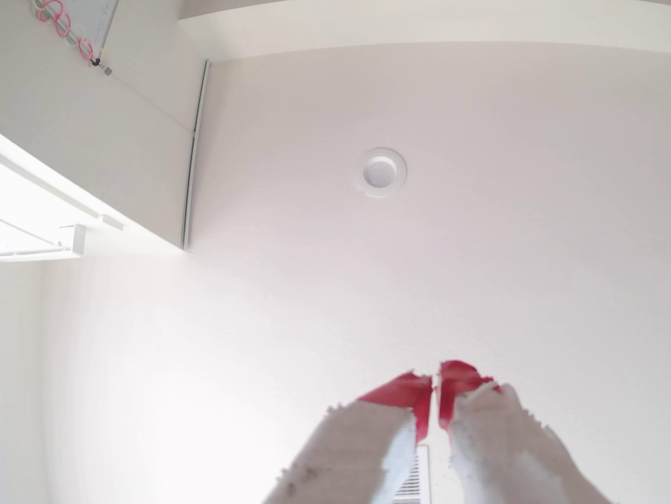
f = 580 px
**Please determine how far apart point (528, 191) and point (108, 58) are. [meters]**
about 1.26 meters

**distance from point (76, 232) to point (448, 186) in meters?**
about 1.19 meters

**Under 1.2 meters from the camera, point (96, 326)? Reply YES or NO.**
NO

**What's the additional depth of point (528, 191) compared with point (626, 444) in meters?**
about 0.23 meters

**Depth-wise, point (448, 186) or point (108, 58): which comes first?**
point (108, 58)

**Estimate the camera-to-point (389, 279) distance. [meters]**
about 1.64 meters

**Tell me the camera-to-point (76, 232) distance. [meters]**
about 1.68 meters

